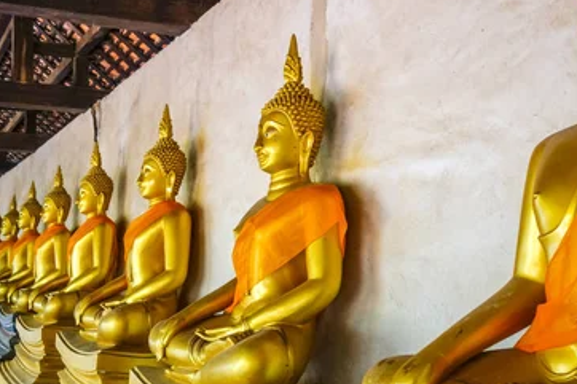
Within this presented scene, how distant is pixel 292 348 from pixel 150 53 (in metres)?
4.43

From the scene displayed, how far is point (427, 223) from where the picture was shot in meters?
1.71

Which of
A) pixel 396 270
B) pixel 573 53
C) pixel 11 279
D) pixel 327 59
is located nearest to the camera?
pixel 573 53

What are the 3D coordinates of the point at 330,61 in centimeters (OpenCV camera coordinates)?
(13, -43, 216)

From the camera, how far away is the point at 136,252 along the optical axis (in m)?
2.71

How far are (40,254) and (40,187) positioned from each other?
2357 mm

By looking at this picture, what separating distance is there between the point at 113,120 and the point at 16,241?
2.12 m

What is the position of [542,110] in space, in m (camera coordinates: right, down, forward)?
(0.54, -0.17, 1.46)

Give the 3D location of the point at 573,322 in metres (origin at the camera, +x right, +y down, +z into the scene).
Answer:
(0.46, 0.21, 1.08)

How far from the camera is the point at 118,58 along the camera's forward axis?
608 centimetres

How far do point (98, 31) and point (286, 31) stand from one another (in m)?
3.43

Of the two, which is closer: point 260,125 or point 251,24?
point 260,125

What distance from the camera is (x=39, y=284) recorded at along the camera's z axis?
3.88 metres

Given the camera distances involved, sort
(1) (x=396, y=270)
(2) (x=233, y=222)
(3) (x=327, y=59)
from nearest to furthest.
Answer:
(1) (x=396, y=270) < (3) (x=327, y=59) < (2) (x=233, y=222)

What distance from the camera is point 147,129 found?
3589 millimetres

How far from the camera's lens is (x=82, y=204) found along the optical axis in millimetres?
3634

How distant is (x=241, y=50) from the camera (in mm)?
2682

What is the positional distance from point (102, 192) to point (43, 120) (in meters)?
5.59

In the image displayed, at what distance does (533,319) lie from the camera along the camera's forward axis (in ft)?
4.00

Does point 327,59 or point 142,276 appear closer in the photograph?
point 327,59

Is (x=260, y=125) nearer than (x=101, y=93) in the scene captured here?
Yes

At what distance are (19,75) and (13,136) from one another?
152 cm

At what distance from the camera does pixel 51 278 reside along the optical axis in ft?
12.7
